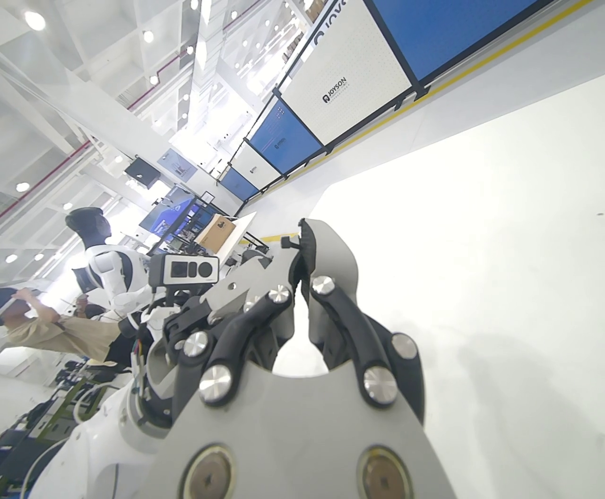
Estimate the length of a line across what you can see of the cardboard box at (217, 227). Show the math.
Physical size ≈ 30.2 cm
Endpoints: (204, 247), (226, 217)
Size in the image = √((226 - 204)² + (247 - 217)²) = 37 px
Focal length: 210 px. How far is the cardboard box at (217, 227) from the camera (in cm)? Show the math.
Depth = focal length × physical size / size in the image = 210 × 30.2 / 37 = 171.4 cm
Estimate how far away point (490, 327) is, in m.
0.203
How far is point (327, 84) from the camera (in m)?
2.304
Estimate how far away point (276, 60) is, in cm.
464.3
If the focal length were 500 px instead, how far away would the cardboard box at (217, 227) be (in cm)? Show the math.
Depth = focal length × physical size / size in the image = 500 × 30.2 / 37 = 408.1 cm
